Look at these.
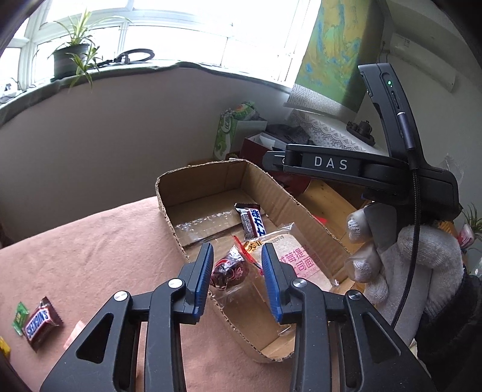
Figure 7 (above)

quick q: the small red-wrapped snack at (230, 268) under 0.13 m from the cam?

No.

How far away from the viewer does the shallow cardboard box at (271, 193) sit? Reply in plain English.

About 0.297 m from the camera.

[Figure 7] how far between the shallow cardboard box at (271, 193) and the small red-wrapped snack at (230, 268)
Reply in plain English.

approx 0.159 m

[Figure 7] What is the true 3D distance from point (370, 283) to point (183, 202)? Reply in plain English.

I'd say 0.275 m.

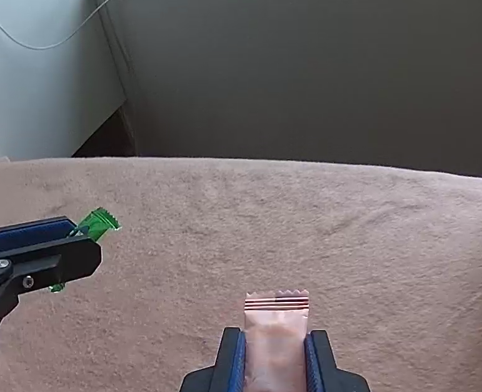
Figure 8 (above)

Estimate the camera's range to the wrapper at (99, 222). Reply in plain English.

The camera is 0.180 m from the wrapper at (99, 222).

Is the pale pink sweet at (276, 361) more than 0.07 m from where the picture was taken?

Yes.

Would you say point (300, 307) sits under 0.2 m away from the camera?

Yes.

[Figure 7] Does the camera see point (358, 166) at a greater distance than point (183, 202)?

No.

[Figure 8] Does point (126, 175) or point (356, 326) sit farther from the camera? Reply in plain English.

Point (126, 175) lies farther out.

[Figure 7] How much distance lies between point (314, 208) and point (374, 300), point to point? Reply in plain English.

The distance is about 0.743 m.

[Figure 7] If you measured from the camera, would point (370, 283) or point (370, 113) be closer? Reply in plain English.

That's point (370, 283).

